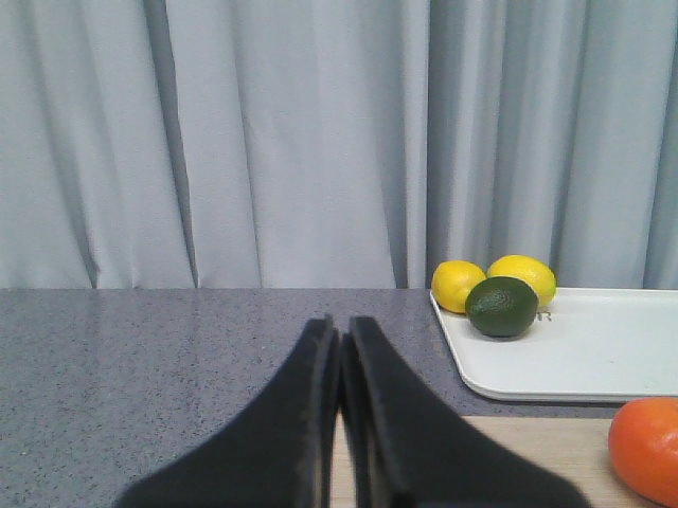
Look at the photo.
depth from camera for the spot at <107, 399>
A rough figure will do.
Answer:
approx. 18 inches
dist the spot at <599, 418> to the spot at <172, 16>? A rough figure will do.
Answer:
approx. 24 inches
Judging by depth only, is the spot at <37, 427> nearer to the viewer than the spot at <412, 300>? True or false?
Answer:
true
